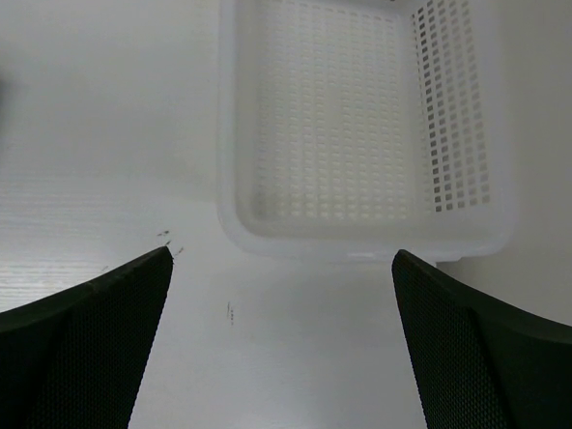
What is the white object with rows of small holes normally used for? Storage
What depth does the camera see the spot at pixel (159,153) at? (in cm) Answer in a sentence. The spot at pixel (159,153) has a depth from the camera of 37.5 centimeters.
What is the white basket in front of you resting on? a pale, flat surface
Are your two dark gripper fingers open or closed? Open
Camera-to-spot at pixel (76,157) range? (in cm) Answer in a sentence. The depth at the spot at pixel (76,157) is 35.5 centimeters.
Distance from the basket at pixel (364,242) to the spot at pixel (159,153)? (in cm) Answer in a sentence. The Euclidean distance from the spot at pixel (159,153) to the basket at pixel (364,242) measures 21.7 centimeters.
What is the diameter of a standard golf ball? about 43 millimetres
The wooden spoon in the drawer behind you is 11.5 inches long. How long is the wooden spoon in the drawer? The wooden spoon is 11.5 inches long.
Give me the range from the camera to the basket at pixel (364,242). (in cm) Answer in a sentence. From the lens, the basket at pixel (364,242) is about 31.4 centimeters away.
